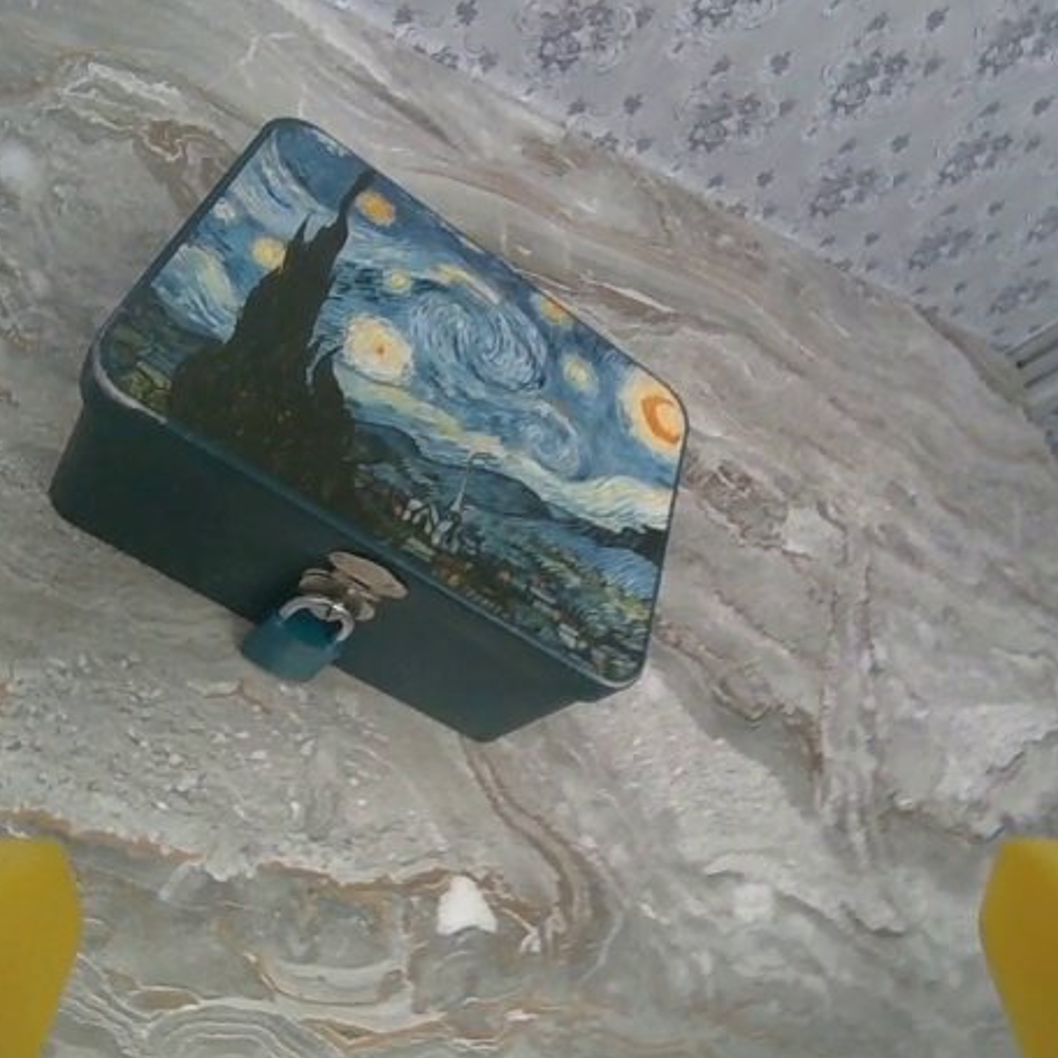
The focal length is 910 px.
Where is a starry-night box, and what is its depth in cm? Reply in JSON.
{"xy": [390, 418], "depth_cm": 25.7}
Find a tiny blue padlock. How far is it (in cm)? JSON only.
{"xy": [298, 639], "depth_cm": 27.0}
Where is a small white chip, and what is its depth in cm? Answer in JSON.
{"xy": [462, 912], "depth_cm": 29.0}
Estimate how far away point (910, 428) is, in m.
0.610
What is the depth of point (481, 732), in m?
0.313
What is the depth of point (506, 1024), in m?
0.283
